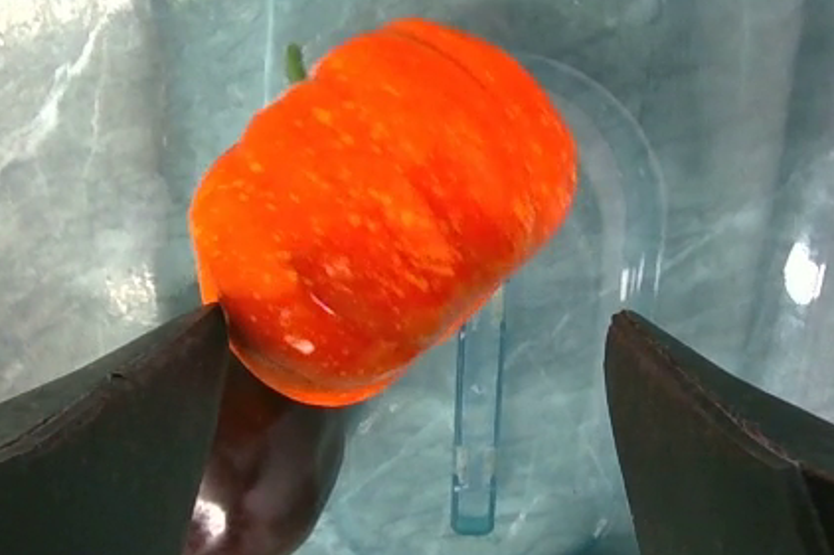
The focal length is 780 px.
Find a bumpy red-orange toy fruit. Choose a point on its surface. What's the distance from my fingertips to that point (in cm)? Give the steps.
Where the fingertips would meet: at (409, 327), depth ≈ 14.9 cm
Bumpy red-orange toy fruit: at (394, 186), depth ≈ 12.7 cm
Forward = object depth - fingertip depth = 12.7 - 14.9 = -2.2 cm
Right of the fingertips ≈ -0.2 cm
Down from the fingertips ≈ -2.6 cm
Total distance = √(forward² + right² + down²) = √((-2.2)² + (-0.2)² + (-2.6)²) = 3.4 cm
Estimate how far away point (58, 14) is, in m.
0.200
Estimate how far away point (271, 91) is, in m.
0.206
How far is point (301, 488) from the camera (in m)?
0.193
